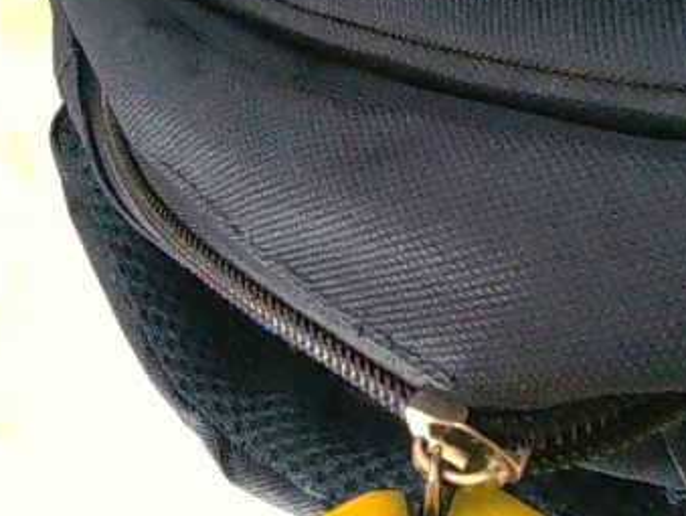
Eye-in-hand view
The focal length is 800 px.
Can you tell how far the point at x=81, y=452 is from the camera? about 0.267 meters
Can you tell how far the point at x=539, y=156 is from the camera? about 0.087 meters
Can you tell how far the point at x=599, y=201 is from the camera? about 0.084 meters
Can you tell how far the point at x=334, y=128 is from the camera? about 0.098 meters
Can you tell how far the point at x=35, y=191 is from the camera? about 0.294 meters
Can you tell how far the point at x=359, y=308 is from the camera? about 0.093 meters
